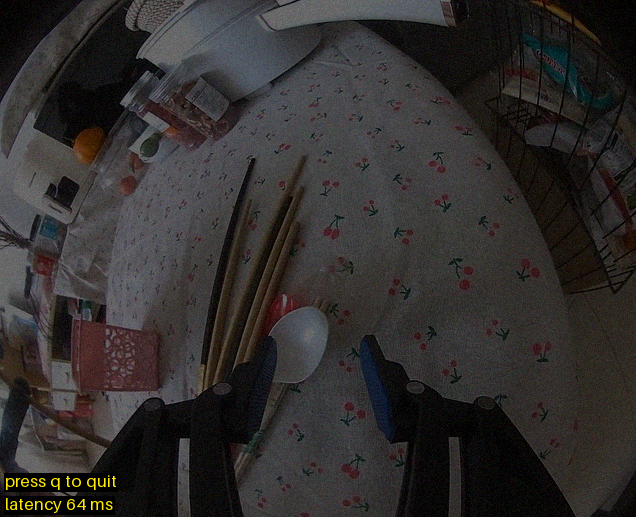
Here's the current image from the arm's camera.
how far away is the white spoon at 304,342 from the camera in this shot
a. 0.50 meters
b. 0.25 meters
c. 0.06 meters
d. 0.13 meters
d
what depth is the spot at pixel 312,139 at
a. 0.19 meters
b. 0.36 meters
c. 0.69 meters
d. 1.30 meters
a
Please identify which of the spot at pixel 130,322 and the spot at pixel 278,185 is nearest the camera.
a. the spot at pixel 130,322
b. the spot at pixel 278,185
b
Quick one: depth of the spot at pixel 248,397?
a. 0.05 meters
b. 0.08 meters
b
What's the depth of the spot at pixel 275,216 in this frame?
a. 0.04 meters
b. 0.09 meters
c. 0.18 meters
c
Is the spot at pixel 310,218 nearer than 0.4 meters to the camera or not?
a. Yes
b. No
a
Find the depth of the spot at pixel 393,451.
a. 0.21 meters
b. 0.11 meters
b
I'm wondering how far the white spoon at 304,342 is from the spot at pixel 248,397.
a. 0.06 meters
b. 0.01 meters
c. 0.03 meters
a
